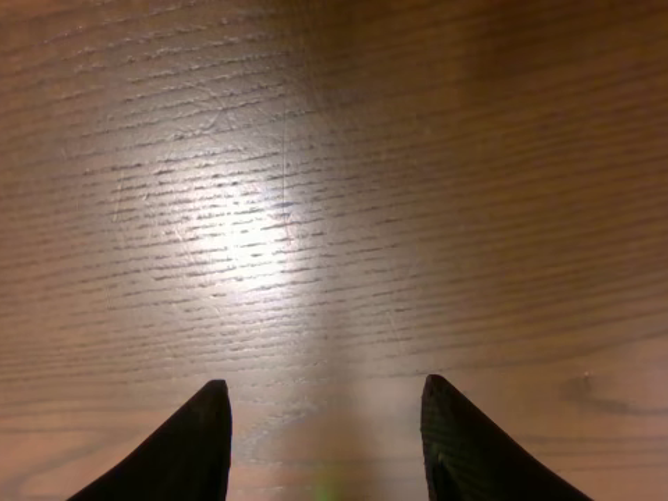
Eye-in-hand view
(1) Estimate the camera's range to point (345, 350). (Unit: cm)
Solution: The camera is separated from point (345, 350) by 19.5 cm.
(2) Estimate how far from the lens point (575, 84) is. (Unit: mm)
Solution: Point (575, 84) lies at roughly 136 mm from the camera.
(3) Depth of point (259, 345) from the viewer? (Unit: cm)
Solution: The depth of point (259, 345) is 19.1 cm.
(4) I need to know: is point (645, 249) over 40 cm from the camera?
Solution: no
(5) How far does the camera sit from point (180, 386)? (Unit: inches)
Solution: Point (180, 386) is at a depth of 8.0 in.
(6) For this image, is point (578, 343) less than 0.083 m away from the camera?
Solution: no
